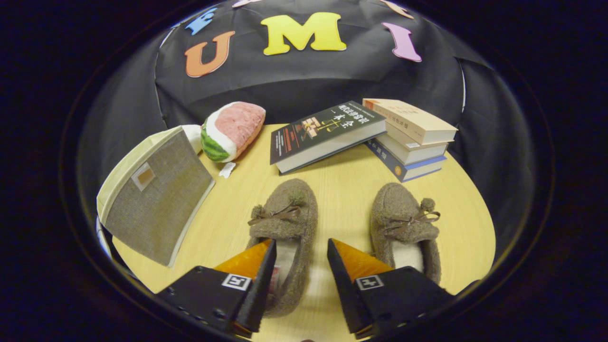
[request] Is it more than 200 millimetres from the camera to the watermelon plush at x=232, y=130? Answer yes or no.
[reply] yes
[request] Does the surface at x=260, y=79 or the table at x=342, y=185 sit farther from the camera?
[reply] the surface at x=260, y=79
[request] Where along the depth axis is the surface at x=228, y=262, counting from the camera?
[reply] 83 millimetres
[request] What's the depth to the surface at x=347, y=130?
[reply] 293 millimetres
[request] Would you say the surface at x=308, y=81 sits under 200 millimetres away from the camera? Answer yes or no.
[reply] no
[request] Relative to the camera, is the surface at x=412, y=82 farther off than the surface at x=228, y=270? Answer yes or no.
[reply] yes
